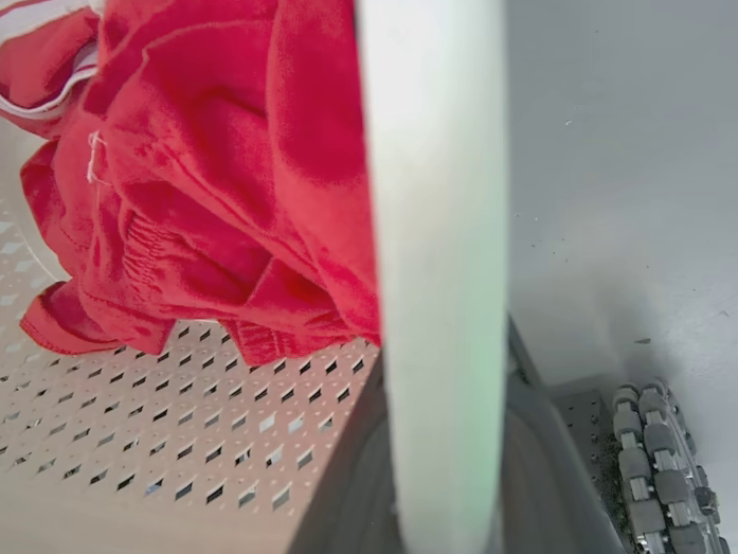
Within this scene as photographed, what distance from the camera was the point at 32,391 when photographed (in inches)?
10.30

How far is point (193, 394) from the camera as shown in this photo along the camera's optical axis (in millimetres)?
244

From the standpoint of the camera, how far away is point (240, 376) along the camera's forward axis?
9.71 inches

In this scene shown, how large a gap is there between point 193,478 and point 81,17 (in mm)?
209

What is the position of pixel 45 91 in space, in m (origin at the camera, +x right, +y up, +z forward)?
(-0.147, 0.085, 0.256)

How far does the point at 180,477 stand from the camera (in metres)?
0.213

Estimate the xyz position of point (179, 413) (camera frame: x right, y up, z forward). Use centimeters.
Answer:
(-8.2, -5.9, 23.9)

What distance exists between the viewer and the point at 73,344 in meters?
0.273

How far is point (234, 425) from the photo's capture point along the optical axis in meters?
0.229

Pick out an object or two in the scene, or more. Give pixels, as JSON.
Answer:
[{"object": "base wheels", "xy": [668, 505]}]

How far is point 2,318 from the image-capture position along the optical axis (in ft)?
0.944

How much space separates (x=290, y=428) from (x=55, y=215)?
16.1 cm

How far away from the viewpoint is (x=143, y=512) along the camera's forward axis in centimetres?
20.3

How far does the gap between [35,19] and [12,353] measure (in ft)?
0.525
